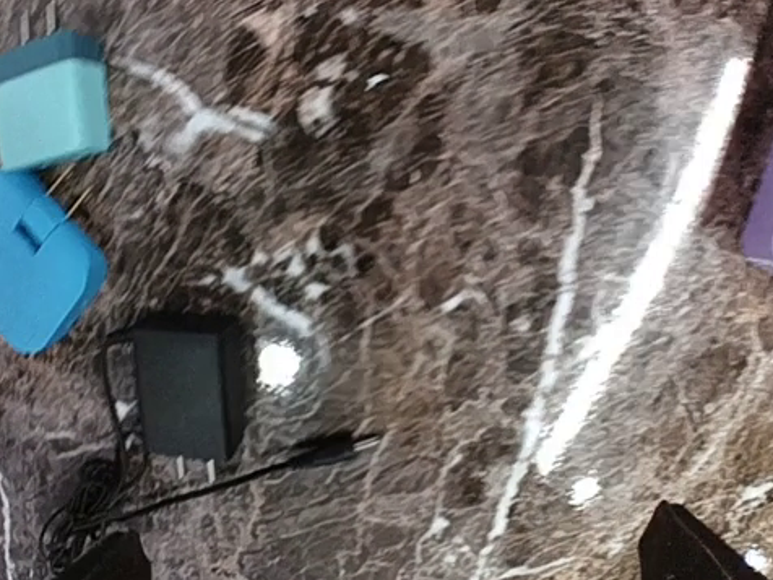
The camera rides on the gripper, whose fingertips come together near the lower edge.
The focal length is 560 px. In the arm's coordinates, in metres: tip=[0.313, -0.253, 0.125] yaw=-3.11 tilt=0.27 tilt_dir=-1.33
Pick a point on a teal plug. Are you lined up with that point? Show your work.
Teal plug: pixel (49, 99)
Going straight down, the gripper lands at: (391, 373)
Error right in the image ≈ -0.116 m
Error up in the image ≈ 0.104 m
Image right, in the arm's axes = (cos(yaw), sin(yaw)) = (cos(-3.11), sin(-3.11)) = (-1.000, -0.032)
Image up, in the arm's axes = (-sin(yaw), cos(yaw)) = (0.032, -1.000)
Move = error right × image right + error up × image up = -0.116 × (-1.000, -0.032) + 0.104 × (0.032, -1.000) = (0.119, -0.100) m
Target = tip + move = (0.313, -0.253) + (0.119, -0.100) = (0.432, -0.353) m
Length of the move = √(0.119² + (-0.100)²) = 0.155 m
Lined up (within 0.02 m)? 0.155 ≥ 0.02, so no
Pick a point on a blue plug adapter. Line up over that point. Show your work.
Blue plug adapter: pixel (28, 265)
Going straight down, the gripper lands at: (391, 373)
Error right in the image ≈ -0.138 m
Error up in the image ≈ 0.044 m
Image right, in the arm's axes = (cos(yaw), sin(yaw)) = (cos(-3.11), sin(-3.11)) = (-1.000, -0.032)
Image up, in the arm's axes = (-sin(yaw), cos(yaw)) = (0.032, -1.000)
Move = error right × image right + error up × image up = -0.138 × (-1.000, -0.032) + 0.044 × (0.032, -1.000) = (0.139, -0.040) m
Target = tip + move = (0.313, -0.253) + (0.139, -0.040) = (0.452, -0.293) m
Length of the move = √(0.139² + (-0.040)²) = 0.145 m
Lined up before the move (within 0.02 m)? 0.145 ≥ 0.02, so no
